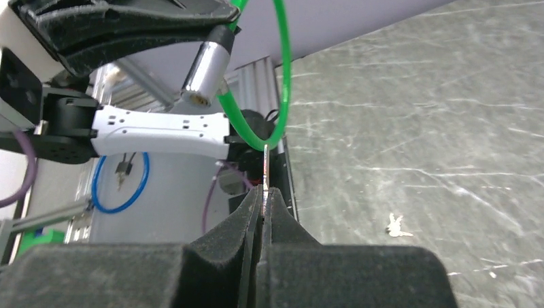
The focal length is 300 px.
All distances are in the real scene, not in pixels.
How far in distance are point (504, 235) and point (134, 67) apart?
2.546 ft

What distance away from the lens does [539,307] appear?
35.6cm

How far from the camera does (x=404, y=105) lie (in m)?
0.544

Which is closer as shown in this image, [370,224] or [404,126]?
[370,224]

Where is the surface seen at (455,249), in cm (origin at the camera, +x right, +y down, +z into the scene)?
(26.5, 13.8, 41.5)

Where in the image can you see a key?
(264, 168)

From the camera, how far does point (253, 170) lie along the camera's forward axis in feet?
1.807

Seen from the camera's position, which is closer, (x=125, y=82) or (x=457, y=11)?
(x=457, y=11)

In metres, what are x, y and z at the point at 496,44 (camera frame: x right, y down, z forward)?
(0.411, -0.201, 0.529)

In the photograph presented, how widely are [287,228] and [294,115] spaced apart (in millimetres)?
551

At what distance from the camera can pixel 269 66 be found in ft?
2.362

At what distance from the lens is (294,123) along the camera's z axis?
0.621 metres

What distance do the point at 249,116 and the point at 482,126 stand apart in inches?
15.16

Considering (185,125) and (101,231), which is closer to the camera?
(185,125)

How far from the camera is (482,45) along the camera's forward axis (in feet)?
1.765

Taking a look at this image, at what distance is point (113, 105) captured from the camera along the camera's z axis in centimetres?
90.7

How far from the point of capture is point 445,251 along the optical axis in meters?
0.419

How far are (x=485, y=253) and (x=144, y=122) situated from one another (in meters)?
0.522
